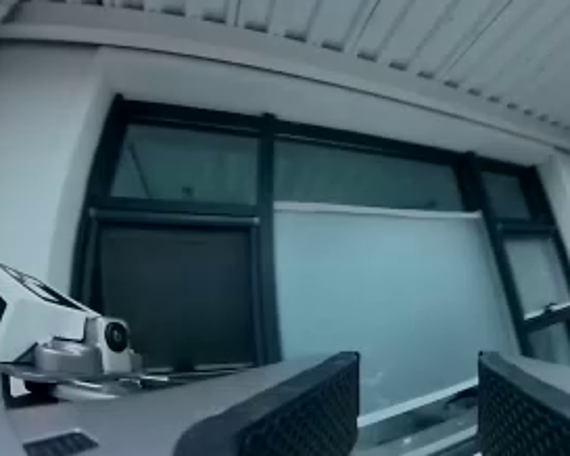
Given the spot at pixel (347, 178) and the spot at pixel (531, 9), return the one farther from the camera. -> The spot at pixel (347, 178) is farther.
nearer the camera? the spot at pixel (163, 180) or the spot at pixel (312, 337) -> The spot at pixel (312, 337) is closer to the camera.
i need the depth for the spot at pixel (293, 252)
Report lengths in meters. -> 1.74 m, roughly.
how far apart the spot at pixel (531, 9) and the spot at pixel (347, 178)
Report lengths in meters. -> It's about 1.49 m.
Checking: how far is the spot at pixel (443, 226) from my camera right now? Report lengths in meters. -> 1.86 m.
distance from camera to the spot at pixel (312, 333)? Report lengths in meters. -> The depth is 1.62 m.
